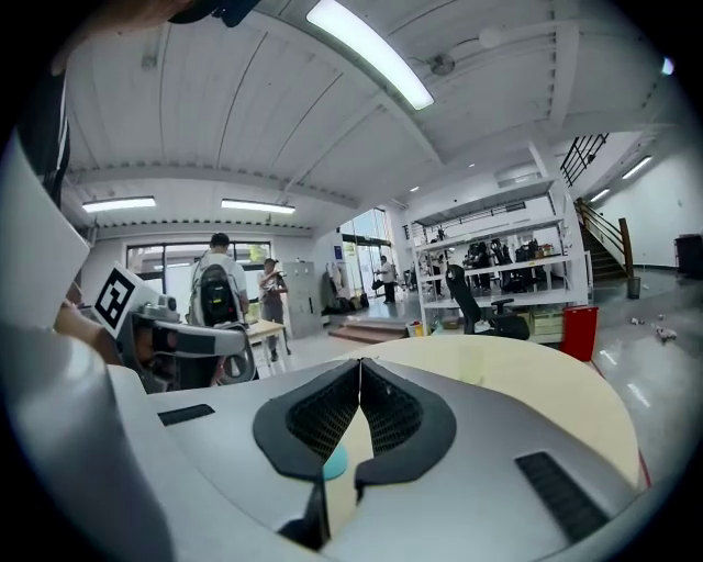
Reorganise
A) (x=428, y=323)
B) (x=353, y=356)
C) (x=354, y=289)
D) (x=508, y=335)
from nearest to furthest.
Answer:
(x=353, y=356)
(x=508, y=335)
(x=428, y=323)
(x=354, y=289)

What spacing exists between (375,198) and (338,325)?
3152mm

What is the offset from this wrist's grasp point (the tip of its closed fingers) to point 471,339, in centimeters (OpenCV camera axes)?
(53.6, 23.0, 55.9)

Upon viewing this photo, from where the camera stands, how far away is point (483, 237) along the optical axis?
173.0 centimetres

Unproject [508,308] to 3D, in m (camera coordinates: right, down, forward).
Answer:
(1.574, 0.312, 1.389)

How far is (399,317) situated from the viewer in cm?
340.4

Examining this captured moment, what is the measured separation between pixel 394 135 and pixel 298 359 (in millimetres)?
3698

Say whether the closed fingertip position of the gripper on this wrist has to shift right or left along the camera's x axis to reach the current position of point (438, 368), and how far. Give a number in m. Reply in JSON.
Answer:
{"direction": "right", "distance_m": 0.289}

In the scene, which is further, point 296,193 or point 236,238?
point 236,238

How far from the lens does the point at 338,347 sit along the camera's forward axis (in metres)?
2.942

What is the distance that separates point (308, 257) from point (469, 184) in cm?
687.2

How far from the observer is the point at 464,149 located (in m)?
1.853

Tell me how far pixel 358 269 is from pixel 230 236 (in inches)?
152.34

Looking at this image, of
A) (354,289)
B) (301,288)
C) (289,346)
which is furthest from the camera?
(354,289)

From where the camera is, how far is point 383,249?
619.1 centimetres

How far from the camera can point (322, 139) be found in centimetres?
163.9

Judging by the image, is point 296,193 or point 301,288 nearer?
point 296,193

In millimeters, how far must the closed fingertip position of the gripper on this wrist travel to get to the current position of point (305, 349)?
3354

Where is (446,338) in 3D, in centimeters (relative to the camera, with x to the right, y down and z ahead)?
(44.1, 29.9, 75.5)

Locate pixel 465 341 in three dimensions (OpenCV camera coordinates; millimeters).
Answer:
(491, 290, 666)

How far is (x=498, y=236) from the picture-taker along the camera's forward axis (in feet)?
5.914

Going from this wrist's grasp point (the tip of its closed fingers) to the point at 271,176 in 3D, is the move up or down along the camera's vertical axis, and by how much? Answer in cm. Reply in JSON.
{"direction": "up", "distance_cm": 161.6}

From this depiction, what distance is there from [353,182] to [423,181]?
1225 millimetres

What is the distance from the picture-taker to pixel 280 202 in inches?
114.69

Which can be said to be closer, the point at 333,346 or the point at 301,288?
the point at 333,346

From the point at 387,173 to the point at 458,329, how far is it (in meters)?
2.746

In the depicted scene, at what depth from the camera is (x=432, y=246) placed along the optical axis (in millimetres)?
1983
